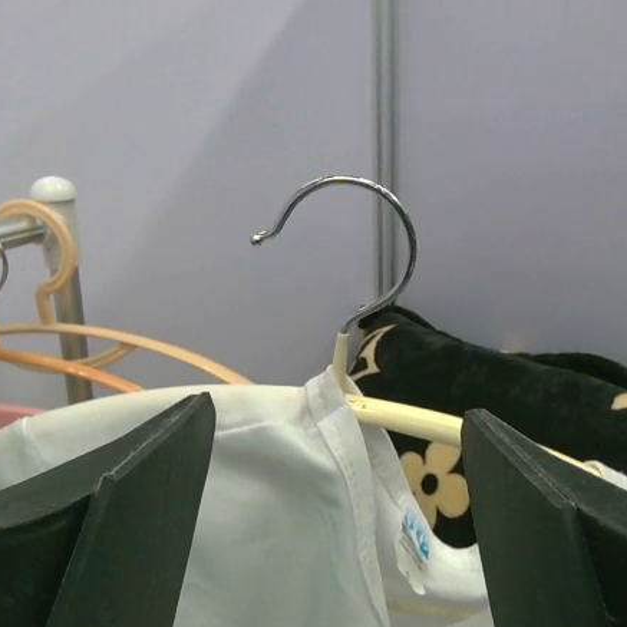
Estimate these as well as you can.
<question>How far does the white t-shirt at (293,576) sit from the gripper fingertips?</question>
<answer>Roughly 9.6 cm.</answer>
